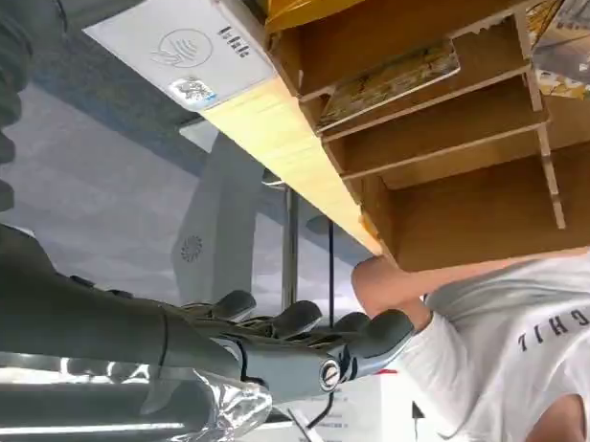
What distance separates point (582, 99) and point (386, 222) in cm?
12.9

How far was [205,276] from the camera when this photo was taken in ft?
4.17

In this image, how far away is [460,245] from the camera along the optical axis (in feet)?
0.86

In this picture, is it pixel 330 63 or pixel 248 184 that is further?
pixel 248 184

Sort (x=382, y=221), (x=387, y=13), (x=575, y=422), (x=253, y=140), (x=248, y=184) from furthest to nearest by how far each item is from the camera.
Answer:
(x=248, y=184) → (x=575, y=422) → (x=253, y=140) → (x=382, y=221) → (x=387, y=13)

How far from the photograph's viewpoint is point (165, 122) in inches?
61.76

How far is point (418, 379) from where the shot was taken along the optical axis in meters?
0.71

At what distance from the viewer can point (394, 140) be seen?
0.22 m

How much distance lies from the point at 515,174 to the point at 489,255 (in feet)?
0.18

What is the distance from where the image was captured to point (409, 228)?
287 mm

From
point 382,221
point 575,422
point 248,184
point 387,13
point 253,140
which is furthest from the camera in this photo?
point 248,184

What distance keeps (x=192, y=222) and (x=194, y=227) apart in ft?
0.07

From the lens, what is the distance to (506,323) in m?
0.76

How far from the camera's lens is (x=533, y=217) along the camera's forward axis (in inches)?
9.61

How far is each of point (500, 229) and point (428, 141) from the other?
0.273ft

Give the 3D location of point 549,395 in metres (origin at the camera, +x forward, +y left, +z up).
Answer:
(0.728, -0.449, -0.309)

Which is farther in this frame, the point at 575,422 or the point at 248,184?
the point at 248,184

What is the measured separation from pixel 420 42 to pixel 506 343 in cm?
72.0

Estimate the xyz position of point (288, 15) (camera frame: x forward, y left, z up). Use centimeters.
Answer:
(19.5, 0.3, 9.7)

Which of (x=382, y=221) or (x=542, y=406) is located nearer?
(x=382, y=221)

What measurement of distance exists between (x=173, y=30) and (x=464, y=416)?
0.75m

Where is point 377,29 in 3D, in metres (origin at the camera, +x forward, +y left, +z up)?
(0.194, -0.039, 0.090)

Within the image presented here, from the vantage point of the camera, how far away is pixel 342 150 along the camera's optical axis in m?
0.24
